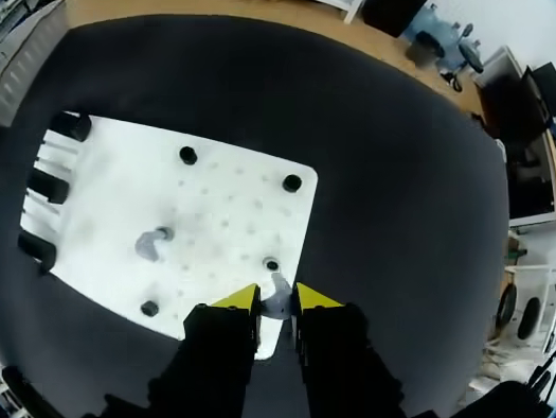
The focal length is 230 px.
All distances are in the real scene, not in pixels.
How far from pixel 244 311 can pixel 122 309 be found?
0.426ft

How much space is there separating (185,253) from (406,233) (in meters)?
0.19

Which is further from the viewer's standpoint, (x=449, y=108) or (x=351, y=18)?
(x=351, y=18)

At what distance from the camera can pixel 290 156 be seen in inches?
7.10

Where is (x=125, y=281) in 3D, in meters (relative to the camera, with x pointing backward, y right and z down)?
(-0.140, -0.120, 0.057)

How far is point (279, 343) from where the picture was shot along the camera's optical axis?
159 mm

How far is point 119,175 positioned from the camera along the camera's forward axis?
0.15m

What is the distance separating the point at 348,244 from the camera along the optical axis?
0.18 metres

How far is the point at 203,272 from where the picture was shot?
0.500 feet

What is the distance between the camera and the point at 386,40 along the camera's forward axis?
125.0 cm

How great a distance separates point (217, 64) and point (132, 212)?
15.9 centimetres

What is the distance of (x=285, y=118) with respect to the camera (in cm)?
18.5

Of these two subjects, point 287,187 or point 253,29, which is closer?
point 287,187

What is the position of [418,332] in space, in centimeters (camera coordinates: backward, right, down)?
(-17.9, 15.0, 13.4)

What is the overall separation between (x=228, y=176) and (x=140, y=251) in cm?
8.4

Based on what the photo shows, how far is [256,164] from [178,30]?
0.678 ft

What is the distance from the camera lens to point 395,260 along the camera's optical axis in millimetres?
184

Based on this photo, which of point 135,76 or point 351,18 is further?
point 351,18

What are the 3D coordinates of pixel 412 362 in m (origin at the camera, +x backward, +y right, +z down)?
(-0.173, 0.149, 0.173)

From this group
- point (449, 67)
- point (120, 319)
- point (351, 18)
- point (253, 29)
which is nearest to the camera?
point (120, 319)

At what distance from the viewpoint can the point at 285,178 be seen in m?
0.16

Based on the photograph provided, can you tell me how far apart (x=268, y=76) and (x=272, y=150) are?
0.08 meters

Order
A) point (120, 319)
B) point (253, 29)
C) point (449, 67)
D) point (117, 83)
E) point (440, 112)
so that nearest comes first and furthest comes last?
point (120, 319) < point (117, 83) < point (253, 29) < point (440, 112) < point (449, 67)
